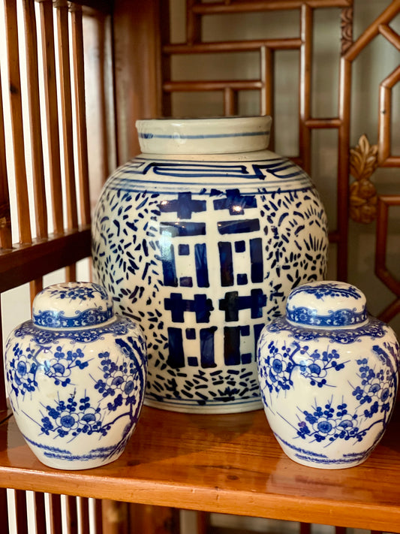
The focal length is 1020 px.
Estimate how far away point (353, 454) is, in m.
0.78
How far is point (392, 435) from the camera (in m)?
0.84
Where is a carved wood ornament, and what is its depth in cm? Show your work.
Location: (363, 182)
Edges: (363, 135), (363, 222)
Size in the image = 222 - 135 = 87 px
Physical size ≈ 8.1 cm
Distance = focal length × physical size / size in the image = 1020 × 8.1 / 87 = 95.0 cm
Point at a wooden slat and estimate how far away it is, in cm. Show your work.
Location: (80, 115)
Edges: (76, 8), (85, 223)
Size in the image = √((85 - 76)² + (223 - 8)²) = 215 px
Physical size ≈ 20.1 cm
Distance = focal length × physical size / size in the image = 1020 × 20.1 / 215 = 95.4 cm
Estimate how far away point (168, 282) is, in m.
0.82
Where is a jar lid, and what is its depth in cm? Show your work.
Location: (203, 134)
Edges: (139, 137), (268, 133)
Size in the image = √((268 - 139)² + (137 - 133)²) = 129 px
Physical size ≈ 10.7 cm
Distance = focal length × physical size / size in the image = 1020 × 10.7 / 129 = 84.6 cm
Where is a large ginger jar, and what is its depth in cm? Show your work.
Location: (207, 254)
Edges: (196, 409), (214, 119)
Size in the image = √((214 - 196)² + (409 - 119)²) = 291 px
Physical size ≈ 23.7 cm
Distance = focal length × physical size / size in the image = 1020 × 23.7 / 291 = 83.1 cm
